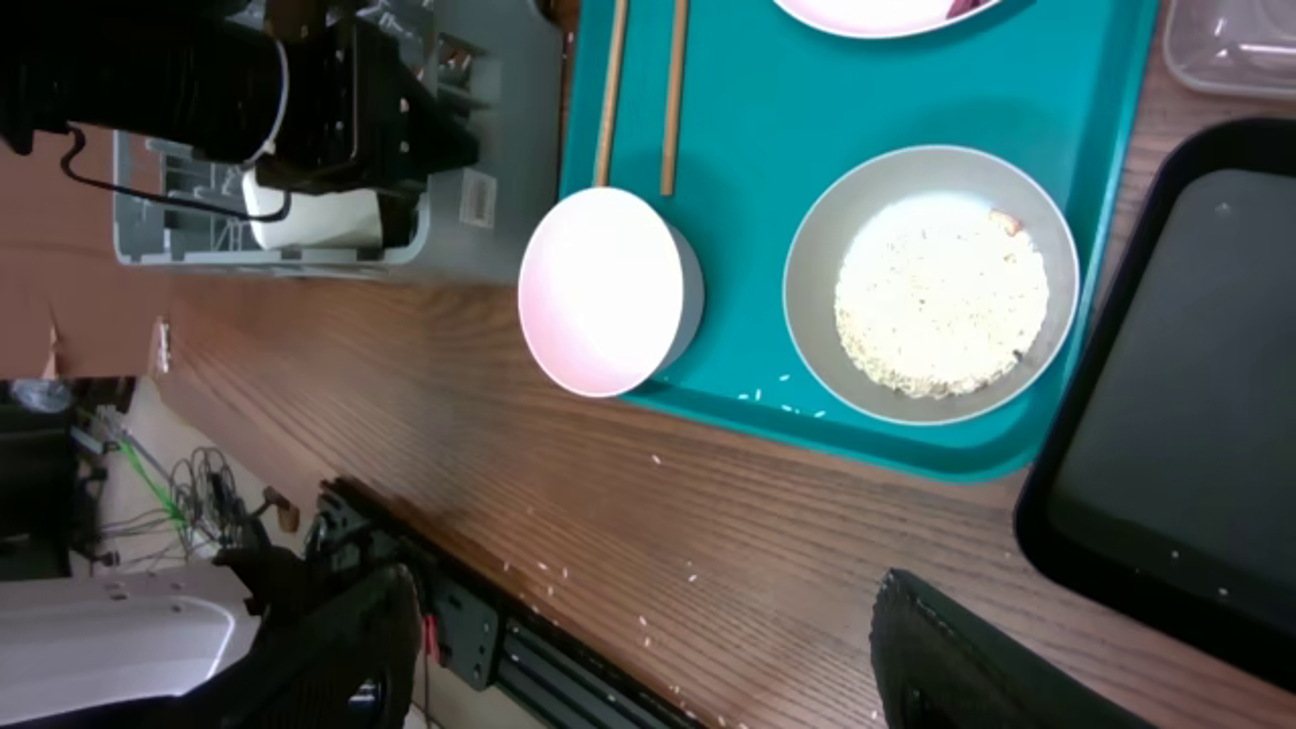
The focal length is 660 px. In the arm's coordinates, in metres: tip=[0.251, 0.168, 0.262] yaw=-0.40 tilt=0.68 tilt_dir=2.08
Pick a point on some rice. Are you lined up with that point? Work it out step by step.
Rice: at (942, 284)
Going straight down, the gripper lands at: (926, 426)
Error right in the image: about 0.002 m
Error up in the image: about 0.064 m
Image right, in the arm's axes = (cos(yaw), sin(yaw)) = (cos(-0.40), sin(-0.40)) = (0.921, -0.389)
Image up, in the arm's axes = (-sin(yaw), cos(yaw)) = (0.389, 0.921)
Move = error right * image right + error up * image up = 0.002 * (0.921, -0.389) + 0.064 * (0.389, 0.921) = (0.027, 0.058) m
New position = tip + move = (0.251, 0.168) + (0.027, 0.058) = (0.278, 0.226) m
Distance to move = sqrt(0.027^2 + 0.058^2) = 0.064 m
Lined up (within 0.02 m)? 0.064 >= 0.02, so no
